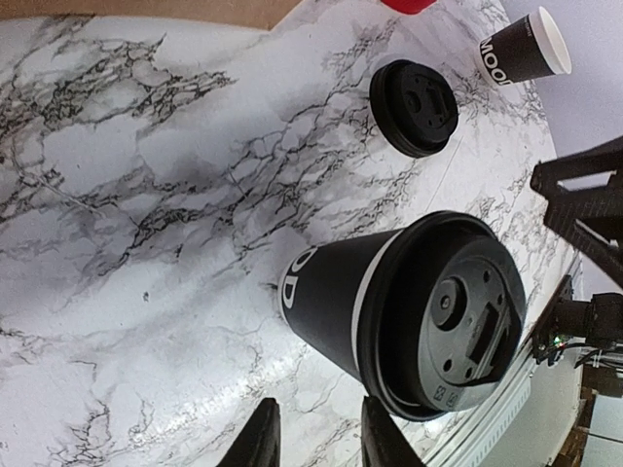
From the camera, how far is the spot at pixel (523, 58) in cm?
28.9
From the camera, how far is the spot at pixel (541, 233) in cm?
42.4
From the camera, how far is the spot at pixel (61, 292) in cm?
14.0
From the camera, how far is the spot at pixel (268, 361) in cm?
20.1
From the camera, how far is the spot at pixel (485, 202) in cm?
33.3
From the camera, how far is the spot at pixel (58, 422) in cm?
13.0
